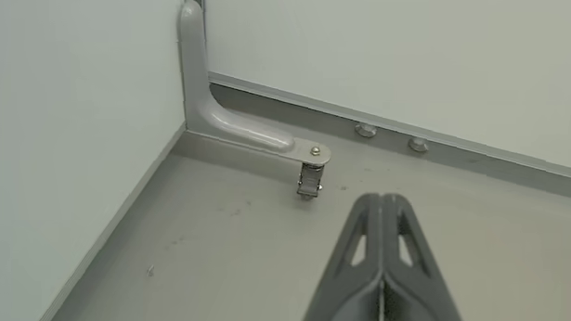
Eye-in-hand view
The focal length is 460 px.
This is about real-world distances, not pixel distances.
How far is it from the spot at x=104, y=302 over to the spot at x=228, y=154?
=> The segment joining the spot at x=104, y=302 and the spot at x=228, y=154 has a length of 28.8 centimeters.
how about the spot at x=277, y=288, is it farther than 100 centimeters from the camera
=> No.
Could you figure out which of the spot at x=389, y=1 and the spot at x=228, y=154 is farther away?
=> Between the spot at x=228, y=154 and the spot at x=389, y=1, the one that lies farther from the camera is the spot at x=228, y=154.
